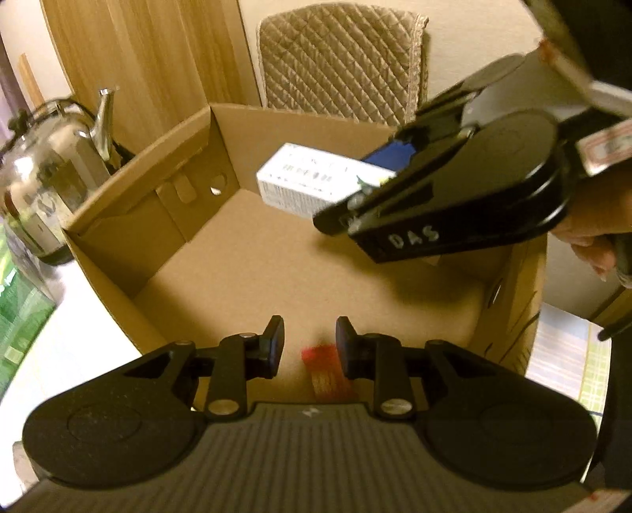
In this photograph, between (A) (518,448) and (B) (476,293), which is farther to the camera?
(B) (476,293)

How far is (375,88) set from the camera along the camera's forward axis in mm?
556

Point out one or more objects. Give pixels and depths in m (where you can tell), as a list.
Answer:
- cardboard box (158, 166): 0.264 m
- red sachet (325, 371)

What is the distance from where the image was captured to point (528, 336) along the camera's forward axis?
9.3 centimetres

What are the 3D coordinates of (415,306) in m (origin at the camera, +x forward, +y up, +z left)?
(0.250, -0.050, -0.093)

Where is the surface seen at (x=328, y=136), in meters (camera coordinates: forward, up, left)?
(0.240, 0.098, -0.014)

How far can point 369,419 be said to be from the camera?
5.7 centimetres

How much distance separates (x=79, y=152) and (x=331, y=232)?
0.414 meters

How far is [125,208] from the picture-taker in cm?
25.0

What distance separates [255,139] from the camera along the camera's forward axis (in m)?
0.296

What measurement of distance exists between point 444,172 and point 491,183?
2.2cm

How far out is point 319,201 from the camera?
0.564ft

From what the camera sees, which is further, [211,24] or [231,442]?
[211,24]

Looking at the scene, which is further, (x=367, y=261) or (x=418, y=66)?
(x=418, y=66)

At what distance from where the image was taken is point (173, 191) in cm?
29.3

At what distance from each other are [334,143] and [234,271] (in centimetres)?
16.3

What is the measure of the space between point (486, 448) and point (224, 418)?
5.6cm

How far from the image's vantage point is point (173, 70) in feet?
1.742
